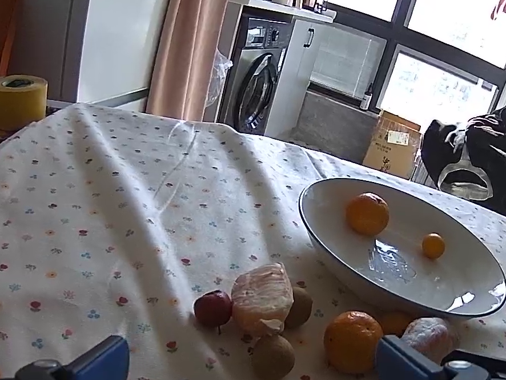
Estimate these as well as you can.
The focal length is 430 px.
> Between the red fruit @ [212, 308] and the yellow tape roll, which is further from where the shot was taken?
yellow tape roll
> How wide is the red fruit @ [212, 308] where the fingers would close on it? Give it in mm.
23
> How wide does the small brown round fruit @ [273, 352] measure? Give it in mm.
25
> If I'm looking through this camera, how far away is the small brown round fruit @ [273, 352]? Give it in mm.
232
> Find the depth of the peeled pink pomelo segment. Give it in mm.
258
